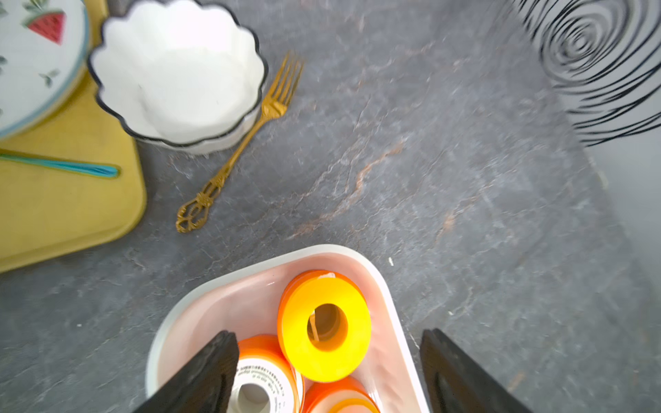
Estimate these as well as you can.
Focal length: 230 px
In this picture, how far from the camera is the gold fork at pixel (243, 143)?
roughly 23.6 centimetres
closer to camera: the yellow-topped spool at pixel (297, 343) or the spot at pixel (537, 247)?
the yellow-topped spool at pixel (297, 343)
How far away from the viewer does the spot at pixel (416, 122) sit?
roughly 28.8 centimetres
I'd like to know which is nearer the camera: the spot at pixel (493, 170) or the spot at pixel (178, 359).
the spot at pixel (178, 359)
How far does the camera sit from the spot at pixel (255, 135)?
roughly 24.7 centimetres
